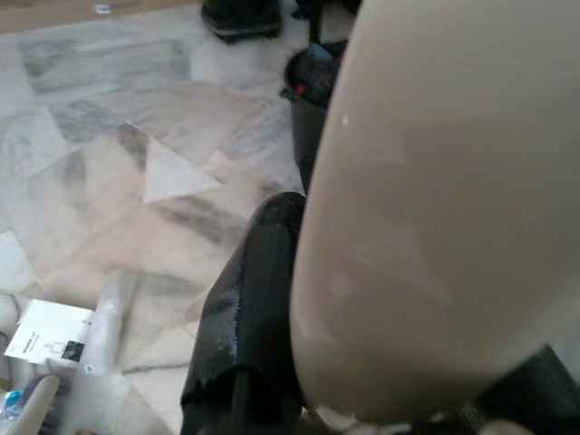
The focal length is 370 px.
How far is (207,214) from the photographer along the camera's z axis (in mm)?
903

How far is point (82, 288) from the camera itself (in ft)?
2.598

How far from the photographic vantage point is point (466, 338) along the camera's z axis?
0.067 m

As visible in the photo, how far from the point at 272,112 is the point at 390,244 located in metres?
1.102

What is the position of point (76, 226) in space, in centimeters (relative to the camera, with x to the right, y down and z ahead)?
(-51.6, 3.2, 88.4)

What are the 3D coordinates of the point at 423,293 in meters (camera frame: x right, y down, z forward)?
(0.024, 0.014, 0.065)

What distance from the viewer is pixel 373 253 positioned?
65 mm

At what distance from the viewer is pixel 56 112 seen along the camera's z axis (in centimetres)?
111.7

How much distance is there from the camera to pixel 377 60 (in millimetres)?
61

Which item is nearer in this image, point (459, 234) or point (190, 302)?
point (459, 234)

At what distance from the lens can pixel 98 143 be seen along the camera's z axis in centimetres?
104.1

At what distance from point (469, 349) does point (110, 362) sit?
0.782m

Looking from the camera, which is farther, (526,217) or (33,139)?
(33,139)

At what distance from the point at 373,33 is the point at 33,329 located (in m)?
0.848

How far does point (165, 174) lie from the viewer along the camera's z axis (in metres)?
0.977

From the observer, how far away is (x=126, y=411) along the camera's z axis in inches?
25.79

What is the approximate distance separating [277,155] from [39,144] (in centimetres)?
67.9

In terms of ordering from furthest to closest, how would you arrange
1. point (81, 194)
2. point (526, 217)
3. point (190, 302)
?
point (81, 194) > point (190, 302) > point (526, 217)

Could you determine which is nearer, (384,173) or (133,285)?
(384,173)

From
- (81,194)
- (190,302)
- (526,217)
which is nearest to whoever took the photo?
(526,217)

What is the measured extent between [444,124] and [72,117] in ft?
4.211

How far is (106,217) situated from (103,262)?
0.124 metres

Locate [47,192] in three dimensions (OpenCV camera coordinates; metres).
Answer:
(-0.624, -0.052, 0.940)
